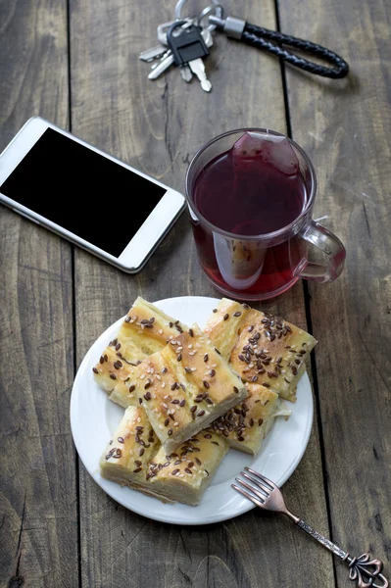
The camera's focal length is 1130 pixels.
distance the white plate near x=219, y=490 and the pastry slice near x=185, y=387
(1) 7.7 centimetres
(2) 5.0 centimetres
1
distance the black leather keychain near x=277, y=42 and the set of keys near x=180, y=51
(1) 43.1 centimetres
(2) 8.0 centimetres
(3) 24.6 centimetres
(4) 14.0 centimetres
2
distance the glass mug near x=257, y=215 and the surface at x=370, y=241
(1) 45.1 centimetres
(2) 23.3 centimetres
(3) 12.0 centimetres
3
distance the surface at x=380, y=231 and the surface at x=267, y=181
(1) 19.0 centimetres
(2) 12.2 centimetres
2
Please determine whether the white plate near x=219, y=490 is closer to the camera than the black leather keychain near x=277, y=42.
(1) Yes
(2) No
1
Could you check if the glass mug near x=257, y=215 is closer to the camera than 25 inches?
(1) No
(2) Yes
1
